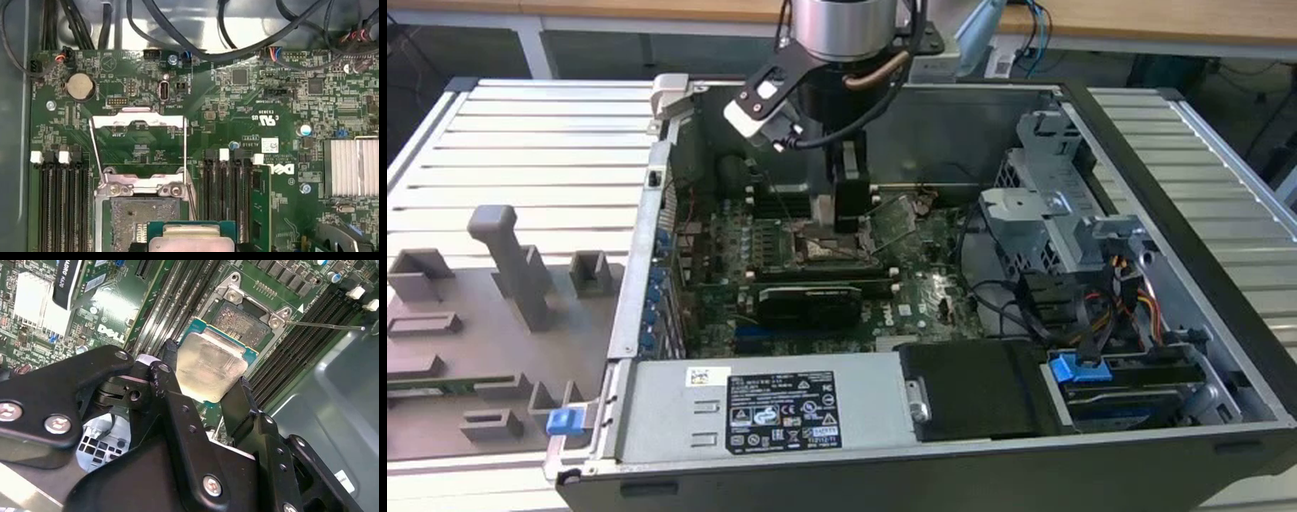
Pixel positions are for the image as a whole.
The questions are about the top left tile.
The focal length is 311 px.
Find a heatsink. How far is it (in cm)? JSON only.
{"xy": [357, 169], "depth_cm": 22.5}
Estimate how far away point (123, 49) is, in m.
0.24
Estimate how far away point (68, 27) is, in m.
0.26
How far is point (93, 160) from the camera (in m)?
0.24
